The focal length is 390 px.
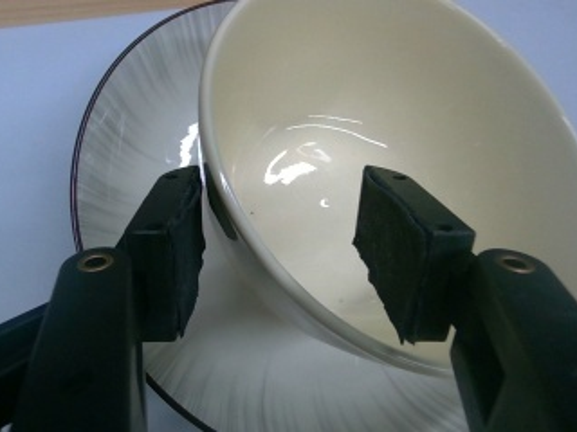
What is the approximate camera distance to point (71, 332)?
0.179 ft

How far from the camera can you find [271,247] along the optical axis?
0.152 metres

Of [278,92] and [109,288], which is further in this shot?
[278,92]

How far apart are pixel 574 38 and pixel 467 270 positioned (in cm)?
34.8

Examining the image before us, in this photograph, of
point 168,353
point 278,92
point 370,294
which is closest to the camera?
point 168,353

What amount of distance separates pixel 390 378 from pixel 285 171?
8.7 centimetres

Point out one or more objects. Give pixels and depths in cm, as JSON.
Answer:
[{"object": "bowl", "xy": [415, 117], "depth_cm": 15.8}]

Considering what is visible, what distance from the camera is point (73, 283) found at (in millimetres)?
64

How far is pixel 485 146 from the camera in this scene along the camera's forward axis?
0.475 ft

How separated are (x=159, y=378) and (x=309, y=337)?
0.060 metres

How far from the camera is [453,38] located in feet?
0.435

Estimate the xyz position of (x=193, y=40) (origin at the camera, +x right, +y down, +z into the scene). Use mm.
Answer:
(-39, -71, 155)

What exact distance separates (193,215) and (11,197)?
8.8 cm

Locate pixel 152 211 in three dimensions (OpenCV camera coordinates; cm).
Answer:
(-2.9, -0.1, 8.1)

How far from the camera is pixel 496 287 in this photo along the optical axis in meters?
0.066

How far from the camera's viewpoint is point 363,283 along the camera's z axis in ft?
0.531

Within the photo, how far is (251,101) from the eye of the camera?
0.427 ft

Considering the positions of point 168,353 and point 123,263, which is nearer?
point 123,263
